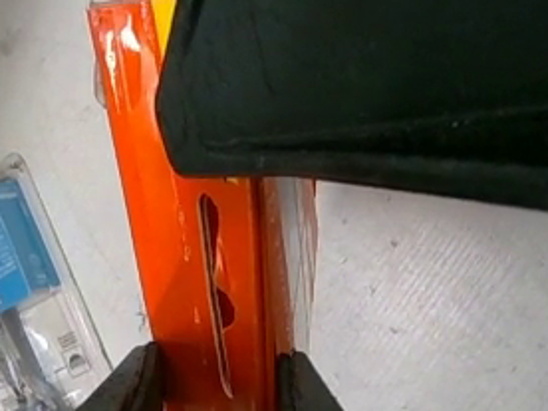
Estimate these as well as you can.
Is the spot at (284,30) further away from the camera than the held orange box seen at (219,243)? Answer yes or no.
No.

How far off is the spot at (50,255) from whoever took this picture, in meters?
Approx. 0.437 m.

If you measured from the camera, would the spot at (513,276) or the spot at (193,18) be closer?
The spot at (193,18).

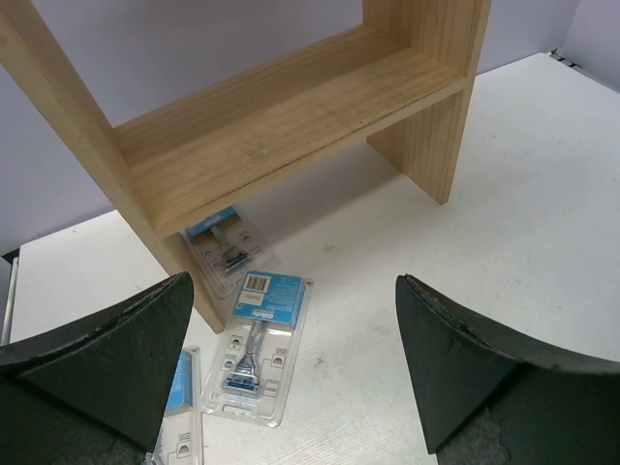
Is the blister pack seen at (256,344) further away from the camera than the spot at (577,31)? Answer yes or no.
No.

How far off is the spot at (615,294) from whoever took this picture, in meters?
Approx. 0.467 m.

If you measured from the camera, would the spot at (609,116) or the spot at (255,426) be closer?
The spot at (255,426).

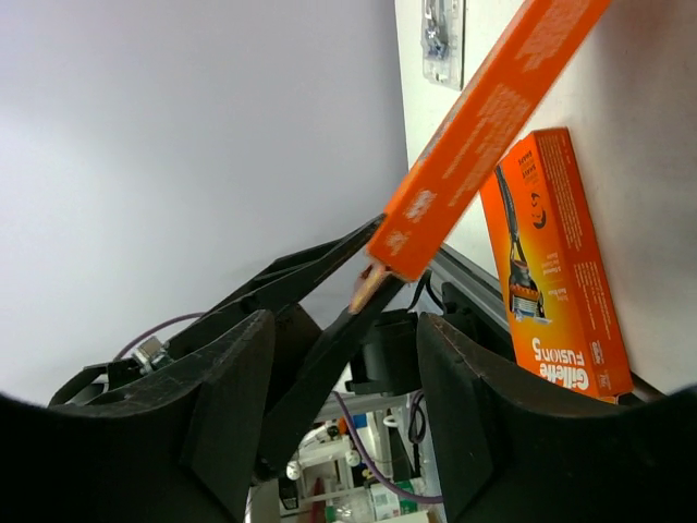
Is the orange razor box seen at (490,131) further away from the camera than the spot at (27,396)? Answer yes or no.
No.

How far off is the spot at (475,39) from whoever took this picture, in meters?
Approx. 0.392 m.

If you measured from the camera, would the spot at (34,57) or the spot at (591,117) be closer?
The spot at (591,117).

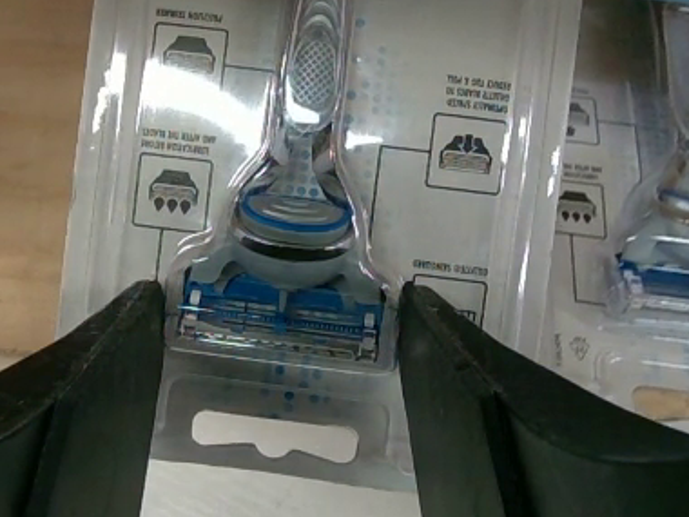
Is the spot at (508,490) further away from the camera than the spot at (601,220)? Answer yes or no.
No.

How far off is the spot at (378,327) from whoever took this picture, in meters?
Approx. 0.145 m.

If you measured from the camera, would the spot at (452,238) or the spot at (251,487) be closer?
The spot at (452,238).

